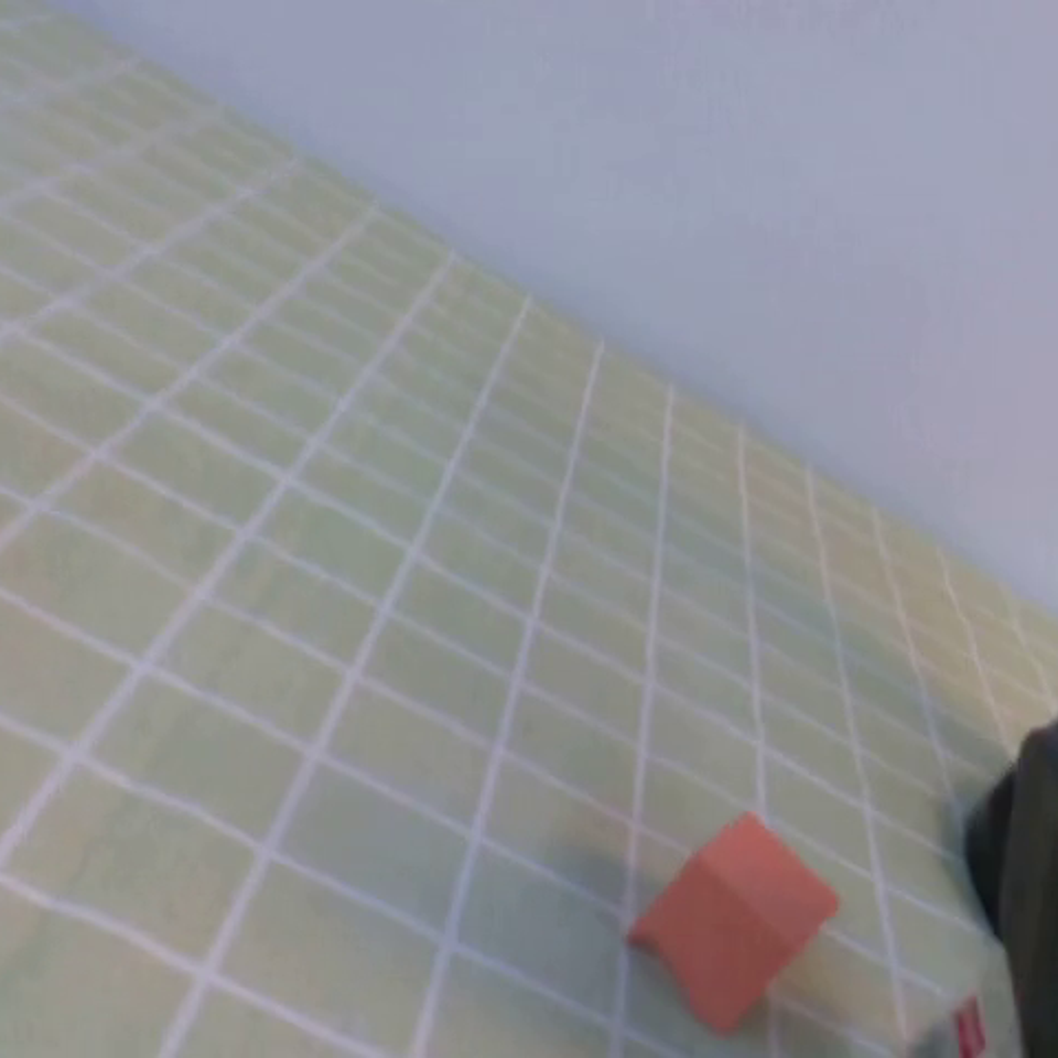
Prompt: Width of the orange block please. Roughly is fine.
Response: 47 mm

